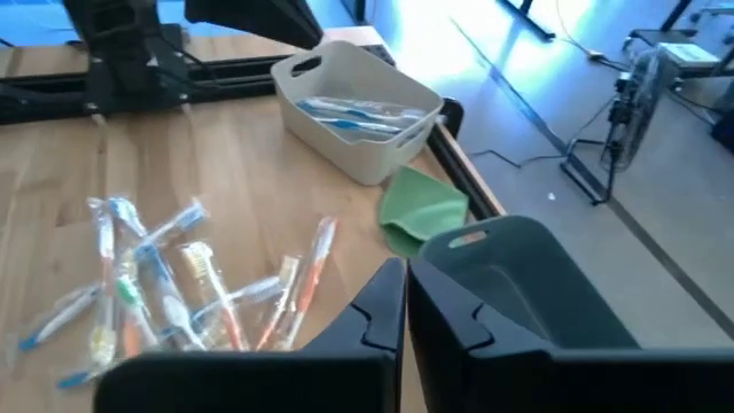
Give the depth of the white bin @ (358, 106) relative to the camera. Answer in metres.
0.490 m, roughly.

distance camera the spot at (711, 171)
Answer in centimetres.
About 196.5 cm from the camera.

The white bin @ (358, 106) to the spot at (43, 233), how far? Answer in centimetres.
Best guess: 37.2 cm.

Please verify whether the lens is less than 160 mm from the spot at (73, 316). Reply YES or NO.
NO.

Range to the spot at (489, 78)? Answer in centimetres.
Estimated at 227.0 cm.

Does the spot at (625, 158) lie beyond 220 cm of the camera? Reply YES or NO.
NO.

